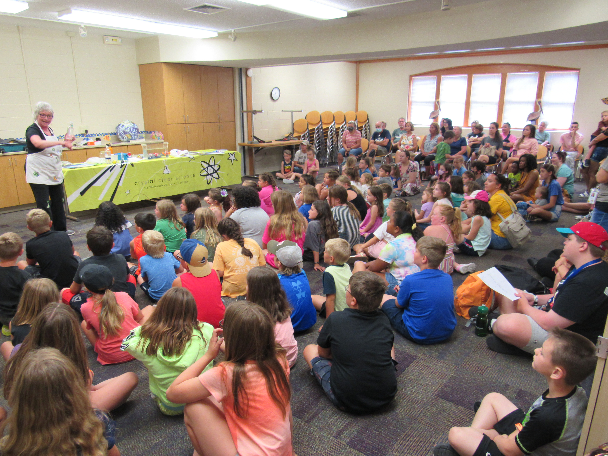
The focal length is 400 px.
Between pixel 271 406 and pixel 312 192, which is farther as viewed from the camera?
pixel 312 192

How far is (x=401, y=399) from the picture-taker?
7.43ft

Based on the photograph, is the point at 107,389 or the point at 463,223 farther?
the point at 463,223

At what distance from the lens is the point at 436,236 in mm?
3773

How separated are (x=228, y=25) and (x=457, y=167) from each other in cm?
439

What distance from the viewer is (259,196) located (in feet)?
16.2

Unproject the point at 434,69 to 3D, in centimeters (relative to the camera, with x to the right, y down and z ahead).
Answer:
(366, -442, 1123)

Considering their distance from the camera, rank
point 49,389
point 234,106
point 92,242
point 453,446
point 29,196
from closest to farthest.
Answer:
1. point 49,389
2. point 453,446
3. point 92,242
4. point 29,196
5. point 234,106

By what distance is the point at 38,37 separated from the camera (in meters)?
6.63

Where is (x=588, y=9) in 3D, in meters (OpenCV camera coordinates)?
(3.01, -2.31, 4.25)

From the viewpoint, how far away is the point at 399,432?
6.62 feet

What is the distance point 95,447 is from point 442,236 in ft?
10.6

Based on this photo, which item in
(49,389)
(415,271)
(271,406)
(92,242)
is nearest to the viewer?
(49,389)

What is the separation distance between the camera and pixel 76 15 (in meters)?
5.74

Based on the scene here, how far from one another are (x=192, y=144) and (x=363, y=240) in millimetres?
5236

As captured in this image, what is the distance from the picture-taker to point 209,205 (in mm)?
6418

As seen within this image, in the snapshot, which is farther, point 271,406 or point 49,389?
point 271,406

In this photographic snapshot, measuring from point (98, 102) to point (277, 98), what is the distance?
4278 mm

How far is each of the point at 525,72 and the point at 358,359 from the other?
10.6 m

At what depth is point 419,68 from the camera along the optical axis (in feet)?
37.7

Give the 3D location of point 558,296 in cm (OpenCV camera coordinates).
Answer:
(149, 40, 235)

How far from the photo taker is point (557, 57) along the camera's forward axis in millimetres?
9445

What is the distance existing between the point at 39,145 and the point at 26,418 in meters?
4.27
